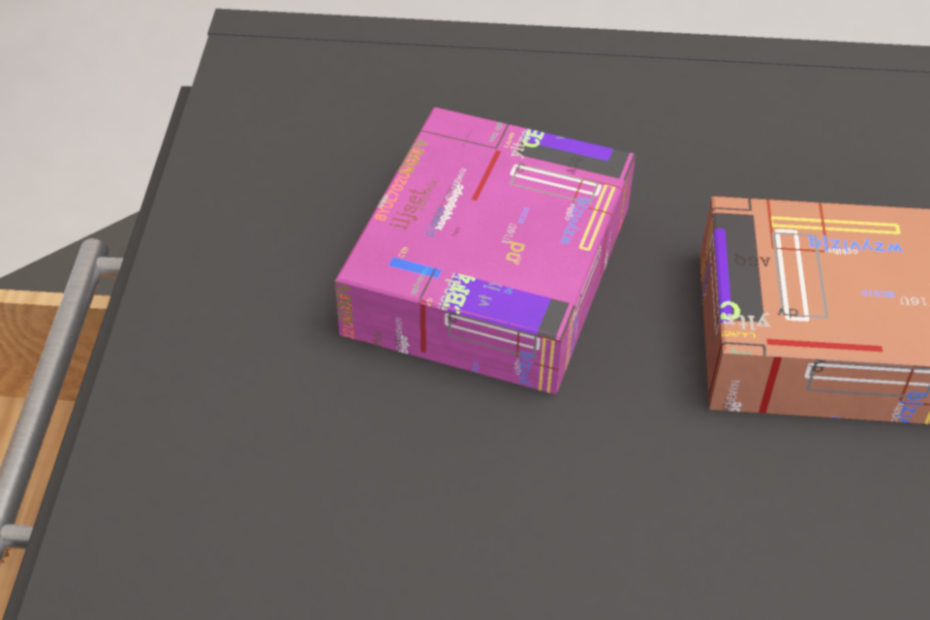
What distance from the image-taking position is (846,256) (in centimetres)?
41.6

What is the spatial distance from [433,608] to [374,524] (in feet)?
0.104

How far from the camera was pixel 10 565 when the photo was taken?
62.1 cm

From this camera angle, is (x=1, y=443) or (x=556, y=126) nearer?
(x=556, y=126)

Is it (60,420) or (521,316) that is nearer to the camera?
(521,316)

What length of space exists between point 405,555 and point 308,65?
0.223 meters

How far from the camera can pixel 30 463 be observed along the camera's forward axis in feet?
1.537

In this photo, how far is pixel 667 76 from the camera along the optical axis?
0.520 m

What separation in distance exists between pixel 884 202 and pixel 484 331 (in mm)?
164

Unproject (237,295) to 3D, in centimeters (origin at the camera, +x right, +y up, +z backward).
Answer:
(-7.4, 0.5, -43.9)

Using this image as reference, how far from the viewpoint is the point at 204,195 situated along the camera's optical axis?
47.1 centimetres

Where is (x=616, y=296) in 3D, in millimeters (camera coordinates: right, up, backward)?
(49, 4, -441)

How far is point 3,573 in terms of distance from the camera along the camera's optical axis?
61.8 centimetres

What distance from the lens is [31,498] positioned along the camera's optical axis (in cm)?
64.6

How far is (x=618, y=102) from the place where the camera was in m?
0.509

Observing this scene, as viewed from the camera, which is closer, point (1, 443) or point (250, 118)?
point (250, 118)

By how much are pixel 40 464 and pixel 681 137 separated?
0.357m
